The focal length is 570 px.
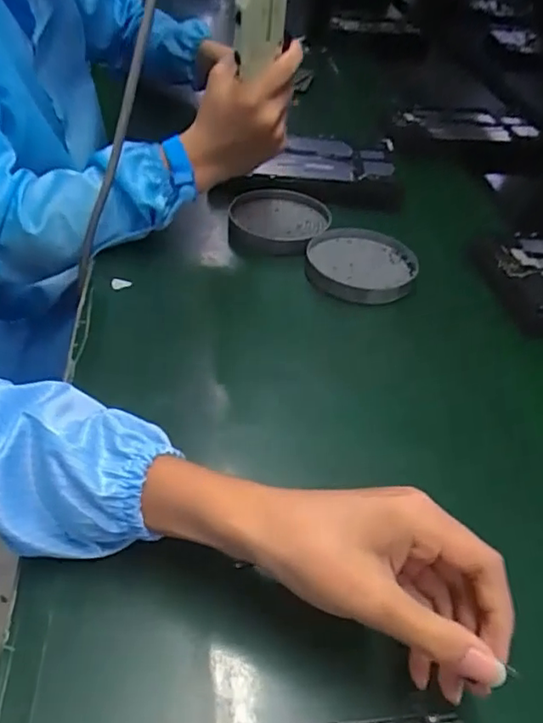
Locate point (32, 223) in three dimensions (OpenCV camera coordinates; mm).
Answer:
(-234, -135, 560)

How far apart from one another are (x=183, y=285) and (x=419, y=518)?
1.532ft

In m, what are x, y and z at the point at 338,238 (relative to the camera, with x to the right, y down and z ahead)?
(0.074, -0.135, 0.643)

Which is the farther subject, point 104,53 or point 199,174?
point 104,53

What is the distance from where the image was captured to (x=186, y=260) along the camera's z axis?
650 mm

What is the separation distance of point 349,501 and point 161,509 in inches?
3.94

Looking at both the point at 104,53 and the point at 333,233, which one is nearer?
the point at 333,233

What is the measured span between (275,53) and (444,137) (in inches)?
17.99

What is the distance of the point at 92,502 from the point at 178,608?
3.90 inches

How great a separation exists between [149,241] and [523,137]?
668 mm

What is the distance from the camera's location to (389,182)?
75.3 centimetres

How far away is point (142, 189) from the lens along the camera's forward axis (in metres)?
0.575

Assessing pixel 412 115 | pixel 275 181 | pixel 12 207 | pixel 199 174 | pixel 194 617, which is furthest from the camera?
pixel 412 115

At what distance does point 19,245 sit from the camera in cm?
56.0

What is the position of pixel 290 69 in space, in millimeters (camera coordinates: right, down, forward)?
(18, -285, 572)

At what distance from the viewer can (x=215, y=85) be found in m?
0.575

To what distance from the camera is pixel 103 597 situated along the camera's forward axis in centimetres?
34.2

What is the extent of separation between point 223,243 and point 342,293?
0.156 meters

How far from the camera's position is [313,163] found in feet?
2.519

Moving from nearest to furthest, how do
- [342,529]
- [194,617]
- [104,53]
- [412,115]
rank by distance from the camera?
1. [342,529]
2. [194,617]
3. [412,115]
4. [104,53]

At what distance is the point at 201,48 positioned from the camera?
0.883 meters

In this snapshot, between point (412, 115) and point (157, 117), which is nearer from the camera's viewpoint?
point (412, 115)

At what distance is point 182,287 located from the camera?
66.9cm
